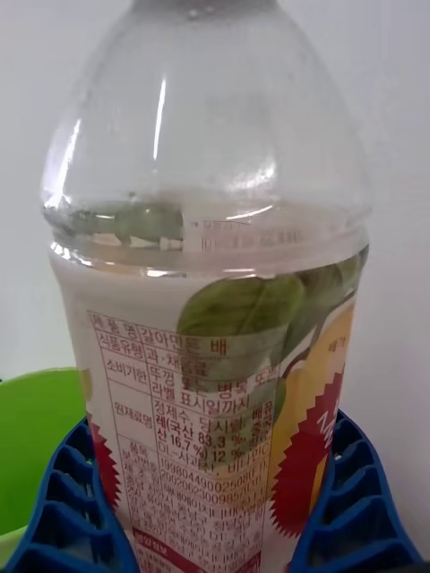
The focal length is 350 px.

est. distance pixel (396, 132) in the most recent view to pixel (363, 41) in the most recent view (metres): 0.060
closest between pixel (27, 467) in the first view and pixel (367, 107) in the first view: pixel (367, 107) in the first view
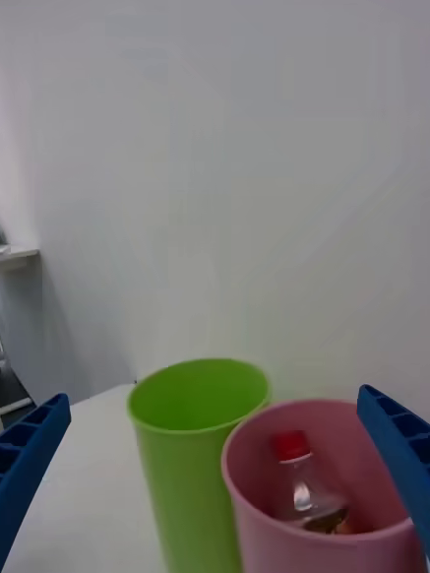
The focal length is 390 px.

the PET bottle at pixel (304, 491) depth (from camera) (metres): 0.369
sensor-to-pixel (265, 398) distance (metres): 0.420
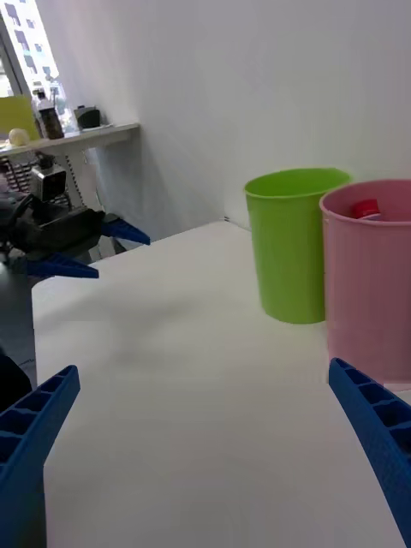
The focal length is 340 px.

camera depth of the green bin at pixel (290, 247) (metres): 0.490
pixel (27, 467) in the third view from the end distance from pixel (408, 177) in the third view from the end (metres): 0.387
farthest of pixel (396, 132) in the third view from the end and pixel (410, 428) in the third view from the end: pixel (410, 428) in the third view from the end
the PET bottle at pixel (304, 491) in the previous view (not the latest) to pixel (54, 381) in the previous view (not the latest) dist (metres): 1.304
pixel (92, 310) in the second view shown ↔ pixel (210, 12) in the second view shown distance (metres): 0.762
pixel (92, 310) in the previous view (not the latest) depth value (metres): 1.054
